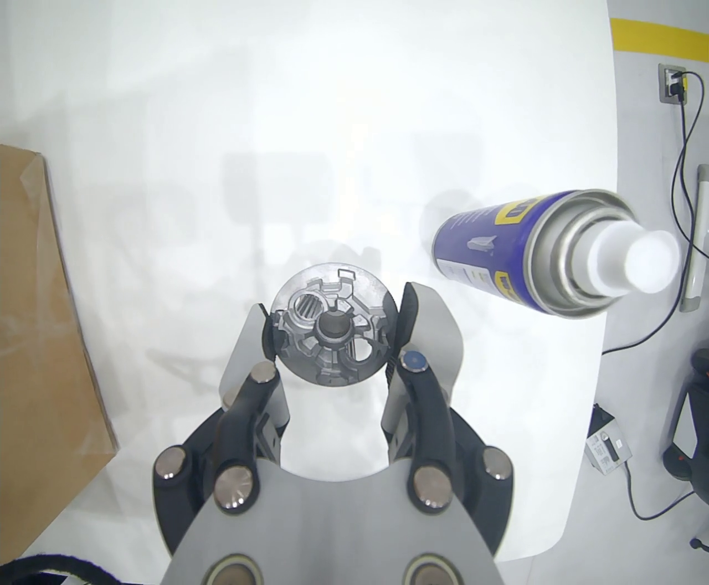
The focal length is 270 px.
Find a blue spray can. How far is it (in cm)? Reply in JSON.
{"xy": [569, 252], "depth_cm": 8.0}
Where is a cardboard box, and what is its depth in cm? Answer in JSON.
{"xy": [57, 439], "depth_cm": 16.9}
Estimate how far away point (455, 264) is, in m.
0.146
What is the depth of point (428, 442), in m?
0.063
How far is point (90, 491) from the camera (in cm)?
23.3
